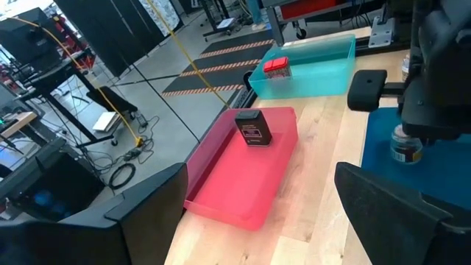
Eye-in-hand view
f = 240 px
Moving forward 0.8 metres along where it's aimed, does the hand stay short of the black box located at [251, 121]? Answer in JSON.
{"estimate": false}
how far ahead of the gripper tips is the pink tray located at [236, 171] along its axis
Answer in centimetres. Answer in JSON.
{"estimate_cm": 35.7}
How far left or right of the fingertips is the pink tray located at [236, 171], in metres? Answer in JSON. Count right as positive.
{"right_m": -0.014}
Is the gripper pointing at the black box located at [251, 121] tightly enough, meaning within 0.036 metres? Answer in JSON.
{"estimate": false}
